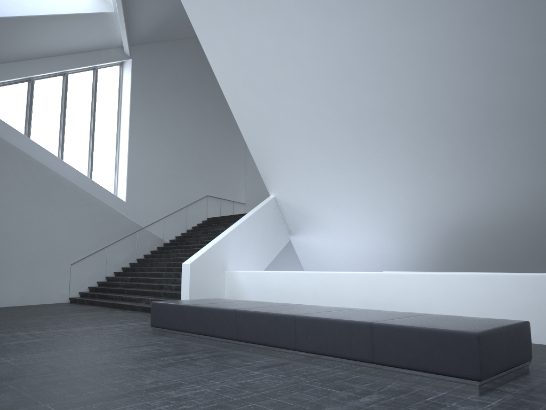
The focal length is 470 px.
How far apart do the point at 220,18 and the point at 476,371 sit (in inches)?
388

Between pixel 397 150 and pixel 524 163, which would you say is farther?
pixel 397 150

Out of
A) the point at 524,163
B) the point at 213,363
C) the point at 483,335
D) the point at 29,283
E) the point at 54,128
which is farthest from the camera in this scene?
the point at 54,128

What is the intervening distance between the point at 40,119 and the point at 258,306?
12.5 m

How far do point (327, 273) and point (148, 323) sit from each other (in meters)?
3.97

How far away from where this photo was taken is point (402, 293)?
9108 millimetres

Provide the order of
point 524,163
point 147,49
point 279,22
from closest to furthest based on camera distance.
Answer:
point 524,163 → point 279,22 → point 147,49

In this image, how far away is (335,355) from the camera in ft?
18.0

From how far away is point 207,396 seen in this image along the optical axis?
14.1ft

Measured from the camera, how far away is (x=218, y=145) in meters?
24.1

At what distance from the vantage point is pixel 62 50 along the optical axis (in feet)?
52.7

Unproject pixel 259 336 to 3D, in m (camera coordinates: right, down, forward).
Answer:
(-0.18, 1.78, 6.40)

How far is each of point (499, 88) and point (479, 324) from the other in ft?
16.3

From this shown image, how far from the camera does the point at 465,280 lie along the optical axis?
27.1 ft

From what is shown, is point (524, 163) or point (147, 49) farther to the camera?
point (147, 49)

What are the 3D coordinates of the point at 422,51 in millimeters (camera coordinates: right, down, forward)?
(2737, -2815, 8685)

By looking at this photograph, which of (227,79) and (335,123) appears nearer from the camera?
(335,123)

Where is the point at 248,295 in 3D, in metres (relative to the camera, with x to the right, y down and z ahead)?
(-0.63, 2.34, 12.22)

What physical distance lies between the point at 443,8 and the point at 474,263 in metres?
7.19

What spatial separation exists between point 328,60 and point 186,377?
7538 mm

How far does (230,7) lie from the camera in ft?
36.0

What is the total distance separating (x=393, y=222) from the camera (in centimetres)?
1345

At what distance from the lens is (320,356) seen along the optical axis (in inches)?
222
